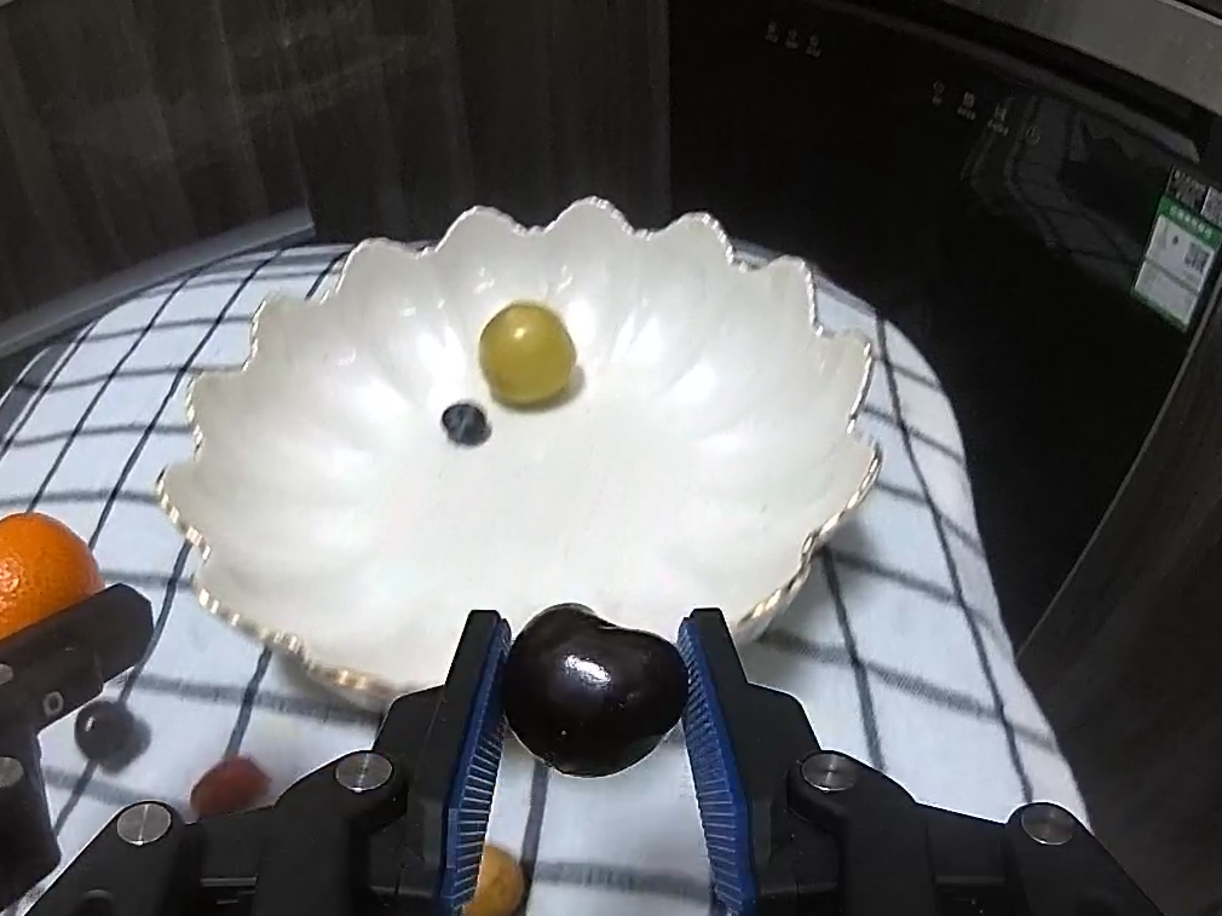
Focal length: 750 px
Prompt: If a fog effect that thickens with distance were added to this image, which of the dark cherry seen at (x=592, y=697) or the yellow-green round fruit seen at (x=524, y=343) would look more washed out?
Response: the yellow-green round fruit

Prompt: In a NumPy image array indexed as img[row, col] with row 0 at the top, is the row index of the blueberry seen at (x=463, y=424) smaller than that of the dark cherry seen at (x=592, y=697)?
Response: yes

